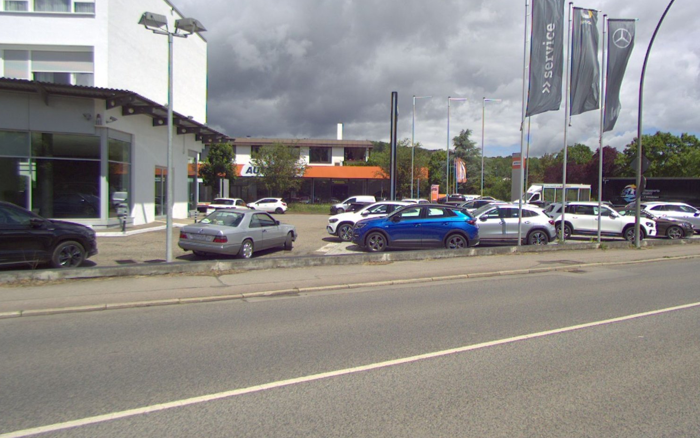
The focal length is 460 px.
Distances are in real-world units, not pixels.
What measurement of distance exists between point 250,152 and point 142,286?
3842 centimetres

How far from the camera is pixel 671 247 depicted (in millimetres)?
16314

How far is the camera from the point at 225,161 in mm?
32102

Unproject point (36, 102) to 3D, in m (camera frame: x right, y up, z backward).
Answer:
(-11.72, 4.18, -17.60)

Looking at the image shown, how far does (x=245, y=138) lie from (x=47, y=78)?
33862 millimetres

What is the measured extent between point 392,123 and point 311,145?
3360 centimetres

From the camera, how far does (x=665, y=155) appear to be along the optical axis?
200ft

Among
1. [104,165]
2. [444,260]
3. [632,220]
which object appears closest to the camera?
[444,260]

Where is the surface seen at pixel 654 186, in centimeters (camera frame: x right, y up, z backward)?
(2228, 232, -3304)

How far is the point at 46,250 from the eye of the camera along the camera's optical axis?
10540mm

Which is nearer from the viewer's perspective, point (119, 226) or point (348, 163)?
point (119, 226)

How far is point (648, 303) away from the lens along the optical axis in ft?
23.0

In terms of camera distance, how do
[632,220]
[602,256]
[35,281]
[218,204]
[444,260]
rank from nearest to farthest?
[35,281] → [444,260] → [602,256] → [632,220] → [218,204]

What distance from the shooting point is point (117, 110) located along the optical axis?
19612mm

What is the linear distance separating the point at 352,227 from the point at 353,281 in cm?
712

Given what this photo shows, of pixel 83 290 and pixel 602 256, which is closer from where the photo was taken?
pixel 83 290

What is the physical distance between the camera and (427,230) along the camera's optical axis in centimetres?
1543

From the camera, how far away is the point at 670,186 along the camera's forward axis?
32.3m

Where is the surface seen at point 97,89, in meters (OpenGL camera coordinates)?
(-9.82, 4.88, -18.26)

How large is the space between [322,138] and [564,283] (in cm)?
4308

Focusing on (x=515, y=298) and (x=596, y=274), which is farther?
(x=596, y=274)

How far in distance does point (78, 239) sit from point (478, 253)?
10200 millimetres

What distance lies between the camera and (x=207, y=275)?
9.03 meters
